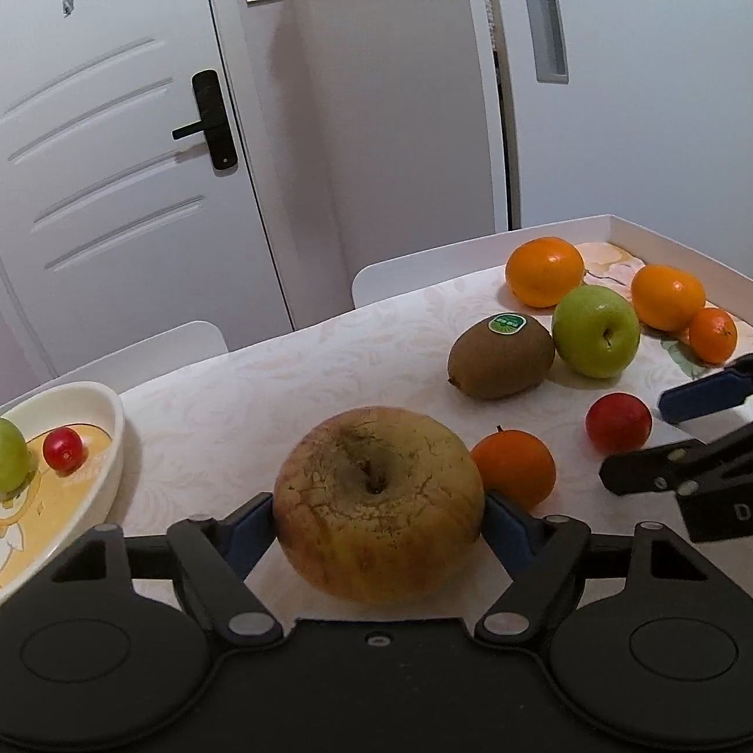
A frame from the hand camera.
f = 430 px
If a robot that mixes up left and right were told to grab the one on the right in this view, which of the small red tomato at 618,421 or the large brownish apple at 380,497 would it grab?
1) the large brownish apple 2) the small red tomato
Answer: 1) the large brownish apple
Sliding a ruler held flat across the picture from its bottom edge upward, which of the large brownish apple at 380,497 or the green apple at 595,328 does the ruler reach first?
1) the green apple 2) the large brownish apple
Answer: 2) the large brownish apple
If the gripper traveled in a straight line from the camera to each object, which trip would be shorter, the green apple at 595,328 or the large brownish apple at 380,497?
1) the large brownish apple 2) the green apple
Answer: 1) the large brownish apple
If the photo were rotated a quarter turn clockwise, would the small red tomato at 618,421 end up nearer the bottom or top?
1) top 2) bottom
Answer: 2) bottom
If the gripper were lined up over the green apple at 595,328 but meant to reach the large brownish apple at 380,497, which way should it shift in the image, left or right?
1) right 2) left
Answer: 2) left
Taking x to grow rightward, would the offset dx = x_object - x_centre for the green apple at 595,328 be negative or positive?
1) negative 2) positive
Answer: 2) positive
